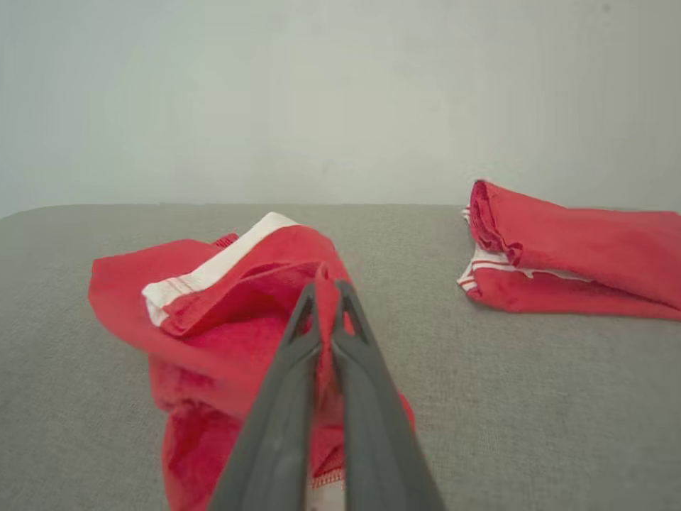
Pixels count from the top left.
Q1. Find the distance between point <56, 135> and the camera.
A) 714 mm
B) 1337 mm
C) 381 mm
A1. A)

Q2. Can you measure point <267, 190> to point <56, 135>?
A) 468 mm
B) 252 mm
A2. A)

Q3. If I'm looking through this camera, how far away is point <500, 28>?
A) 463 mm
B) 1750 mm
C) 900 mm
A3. A)

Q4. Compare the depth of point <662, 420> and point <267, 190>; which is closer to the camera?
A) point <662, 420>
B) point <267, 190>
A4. A)

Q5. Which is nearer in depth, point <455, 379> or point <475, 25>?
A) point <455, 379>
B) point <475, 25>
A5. A)

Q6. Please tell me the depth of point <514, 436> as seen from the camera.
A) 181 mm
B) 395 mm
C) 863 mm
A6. A)

